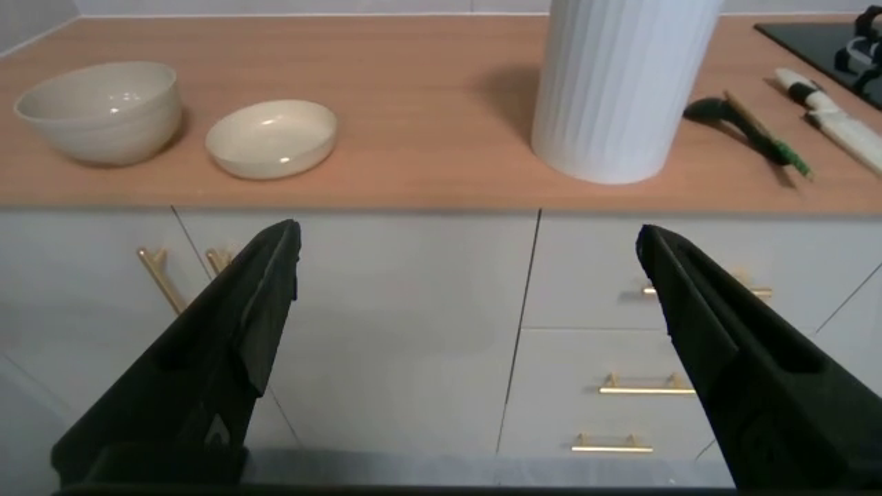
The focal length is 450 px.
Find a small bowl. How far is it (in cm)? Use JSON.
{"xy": [270, 139], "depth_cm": 46.6}
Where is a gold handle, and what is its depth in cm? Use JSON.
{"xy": [152, 259], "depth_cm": 47.5}
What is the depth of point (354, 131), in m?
0.476
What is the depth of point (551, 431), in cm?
75.4
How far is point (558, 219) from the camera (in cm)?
42.4
